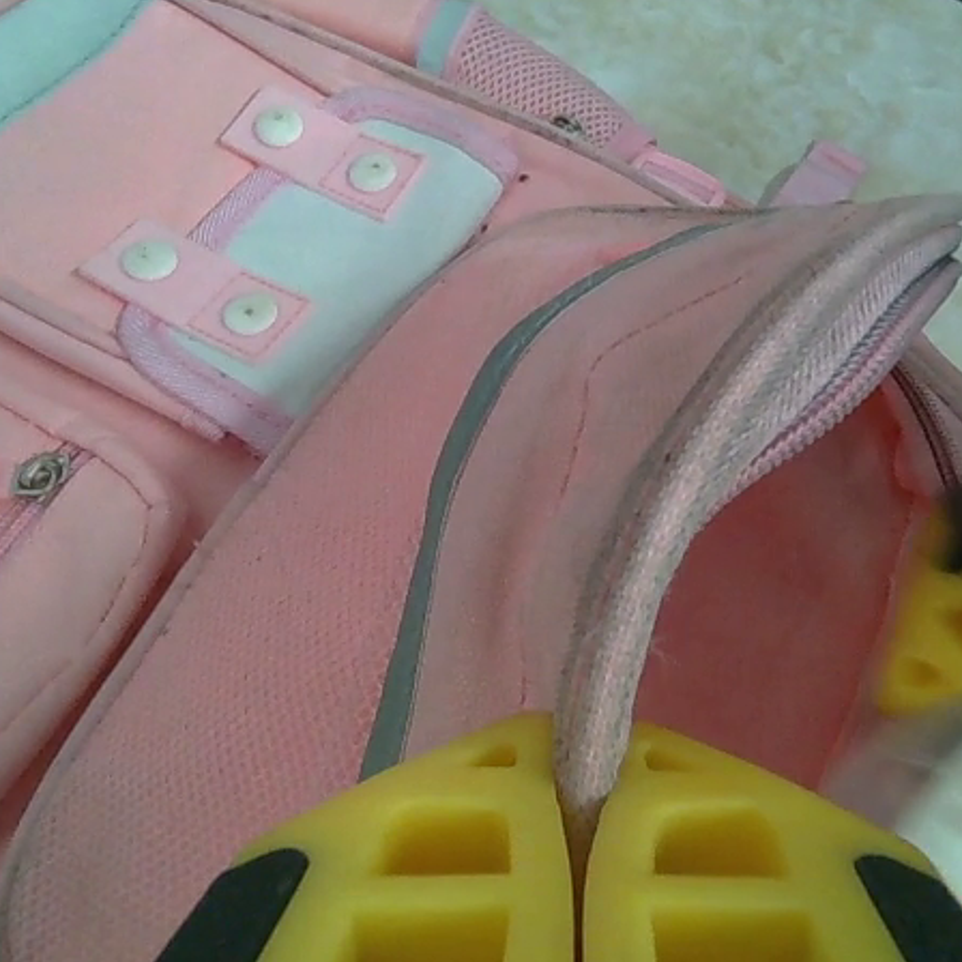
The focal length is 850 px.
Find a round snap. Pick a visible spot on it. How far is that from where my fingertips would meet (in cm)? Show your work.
Where the fingertips would meet: pixel (579, 764), depth ~ 9.4 cm
Round snap: pixel (250, 314), depth ~ 22.6 cm
Ahead = object depth - fingertip depth = 22.6 - 9.4 = 13.2 cm
Right of the fingertips ~ -8.7 cm
Down from the fingertips ~ -7.2 cm
Total distance = sqrt(ahead**2 + right**2 + down**2) = sqrt(13.2**2 + (-8.7)**2 + (-7.2)**2) = 17.4 cm
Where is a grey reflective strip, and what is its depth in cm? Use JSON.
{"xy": [445, 24], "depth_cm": 30.4}
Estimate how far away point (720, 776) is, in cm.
7.7
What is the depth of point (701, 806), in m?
0.072
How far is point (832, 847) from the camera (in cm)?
6.5
